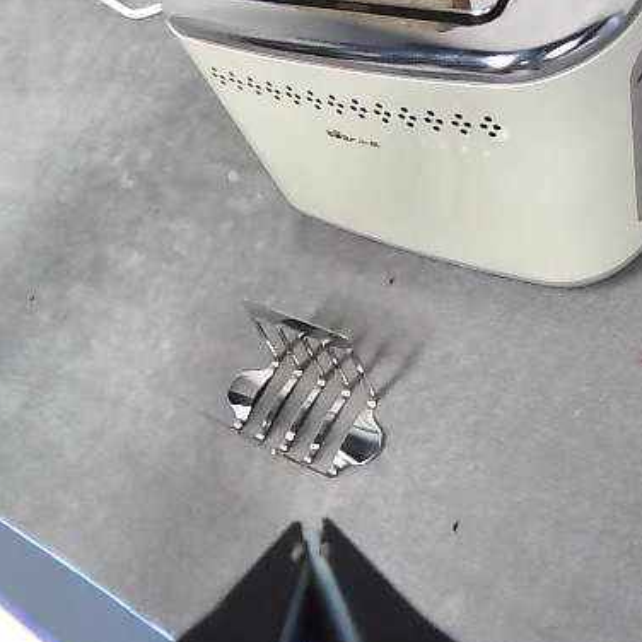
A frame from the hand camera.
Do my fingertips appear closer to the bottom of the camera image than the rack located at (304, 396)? Yes
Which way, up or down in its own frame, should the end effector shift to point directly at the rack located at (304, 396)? Down
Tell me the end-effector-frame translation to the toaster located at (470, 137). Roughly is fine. 7 centimeters to the right, 5 centimeters up and 25 centimeters forward
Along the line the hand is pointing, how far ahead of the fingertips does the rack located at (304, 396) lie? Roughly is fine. Roughly 34 centimeters
